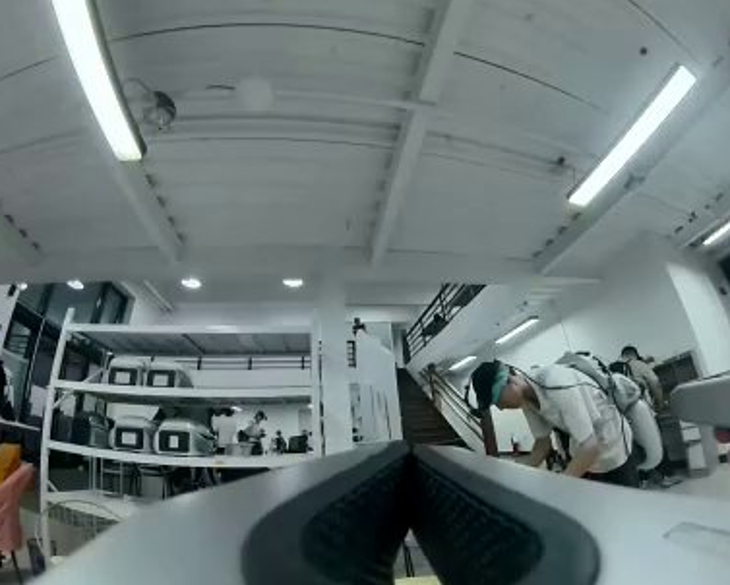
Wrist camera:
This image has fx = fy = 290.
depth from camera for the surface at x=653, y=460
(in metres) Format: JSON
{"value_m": 0.92}
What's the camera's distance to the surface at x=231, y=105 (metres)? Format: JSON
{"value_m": 1.57}
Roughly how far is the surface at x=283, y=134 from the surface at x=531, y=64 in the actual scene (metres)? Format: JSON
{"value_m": 1.62}
